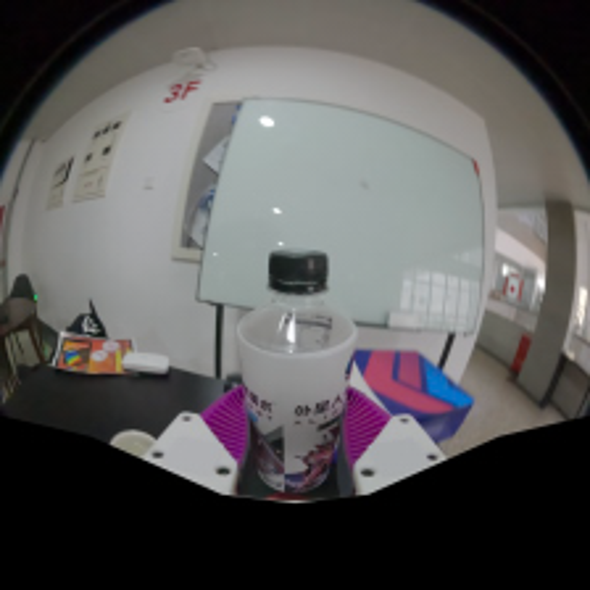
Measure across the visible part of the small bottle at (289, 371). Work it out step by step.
Physical size ≈ 4.7 cm
Edges: (243, 371), (346, 371)
Size in the image = 346 - 243 = 103 px
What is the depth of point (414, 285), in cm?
81.6
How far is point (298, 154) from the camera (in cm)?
75.8
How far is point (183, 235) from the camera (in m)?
1.15
